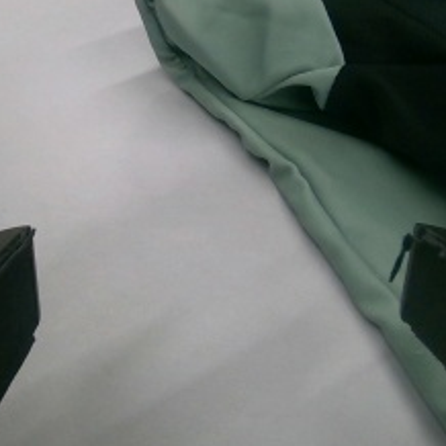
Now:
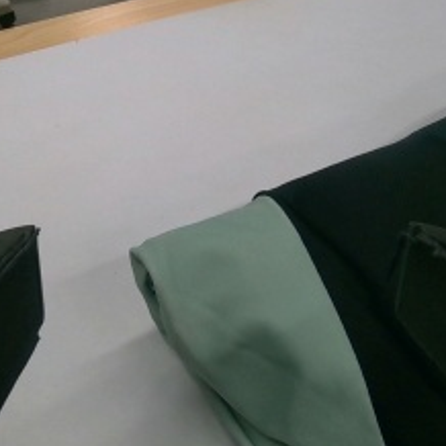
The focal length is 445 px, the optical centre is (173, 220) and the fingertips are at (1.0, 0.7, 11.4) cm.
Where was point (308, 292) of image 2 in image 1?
out of view
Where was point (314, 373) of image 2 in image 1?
[281, 10]
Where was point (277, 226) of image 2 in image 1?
out of view
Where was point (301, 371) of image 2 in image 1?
[271, 12]
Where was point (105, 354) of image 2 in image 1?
[112, 85]
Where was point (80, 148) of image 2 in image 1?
out of view
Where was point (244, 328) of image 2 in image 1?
out of view
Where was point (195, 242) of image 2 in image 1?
out of view
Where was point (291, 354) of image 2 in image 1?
[262, 0]
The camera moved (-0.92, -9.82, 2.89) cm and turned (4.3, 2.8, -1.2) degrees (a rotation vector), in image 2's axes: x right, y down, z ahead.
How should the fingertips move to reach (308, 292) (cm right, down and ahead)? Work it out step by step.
Same point in image 1: out of view, so can't triangulate
Estimated depth: about 13.3 cm
Right of the camera = (x - centre x) * depth / focal length = (308 - 173) * 13.3 / 445 = 4.0 cm
Down from the camera = (y - centre y) * depth / focal length = (292 - 220) * 13.3 / 445 = 2.2 cm
From the fingertips = (right, down, depth) - fingertips = (4.0, 2.2, 13.3) - (1.0, 0.7, 11.4) = (3.0, 1.5, 1.9) cm
Would the fingertips close on that exact spot? no
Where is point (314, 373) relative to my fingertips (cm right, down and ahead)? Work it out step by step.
Same point in image 1: (281, 10)
Lens distortion: small
With the camera's turn undone = (281, 10) rotated by (-4.3, -2.8, 1.2) degrees = (259, 53)
Disparity in y = 53 - 373 = -320 px
Pixels from centre = 53 - 220 = -167 px
Depth = (focal length * move down - pixels from centre * move ahead) / disparity = (445 * (-9.82) - (-167) * 2.89) / (-320) = (-4369.9 - (-482.63)) / (-320) = -3887.27 / (-320) = 12.1 cm
Right of the camera = (x - centre x) * depth / focal length = (314 - 173) * 12.1 / 445 = 3.8 cm
Down from the camera = (y - centre y) * depth / focal length = (373 - 220) * 12.1 / 445 = 4.2 cm
From the fingertips = (right, down, depth) - fingertips = (3.8, 4.2, 12.1) - (1.0, 0.7, 11.4) = (2.8, 3.5, 0.7) cm
Would the fingertips close on that exact spot? no
